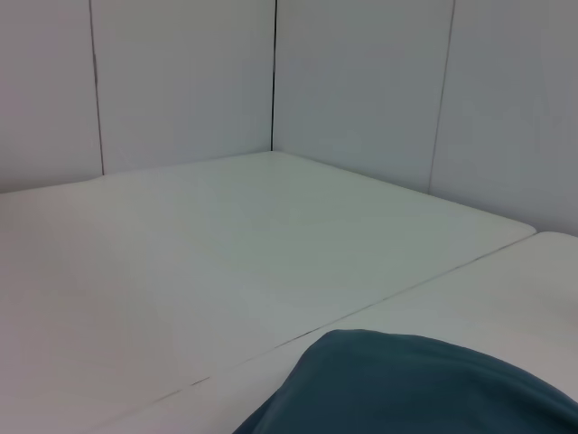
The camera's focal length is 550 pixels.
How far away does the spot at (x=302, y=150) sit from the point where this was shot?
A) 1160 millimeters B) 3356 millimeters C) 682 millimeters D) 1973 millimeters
A)
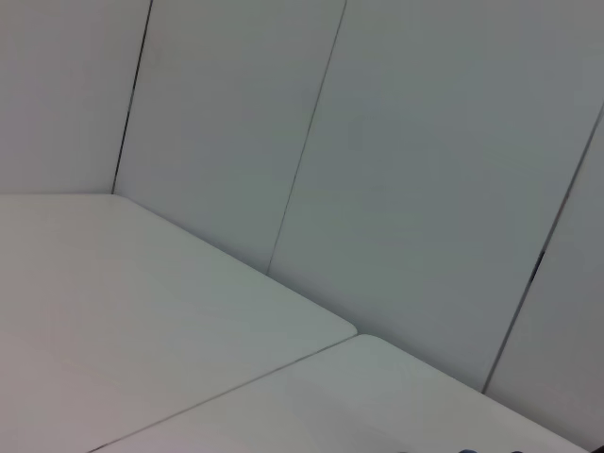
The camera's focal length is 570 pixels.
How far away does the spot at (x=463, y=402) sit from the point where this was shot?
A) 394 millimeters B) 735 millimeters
B)
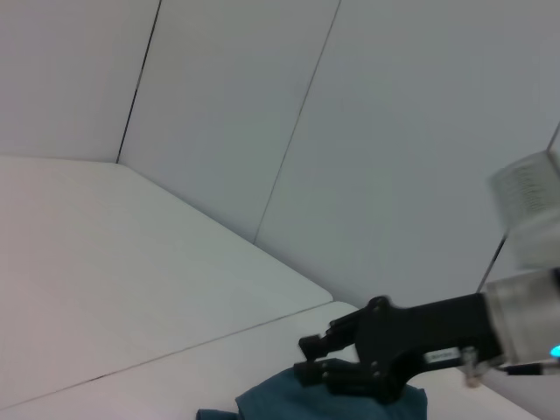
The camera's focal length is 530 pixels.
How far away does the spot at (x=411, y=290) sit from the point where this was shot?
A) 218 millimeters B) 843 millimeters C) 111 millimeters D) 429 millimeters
B)
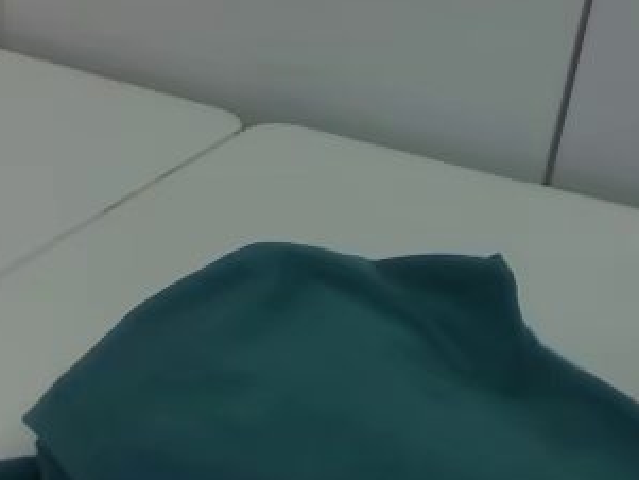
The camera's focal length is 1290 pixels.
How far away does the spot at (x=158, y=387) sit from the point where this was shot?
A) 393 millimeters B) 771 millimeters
A)
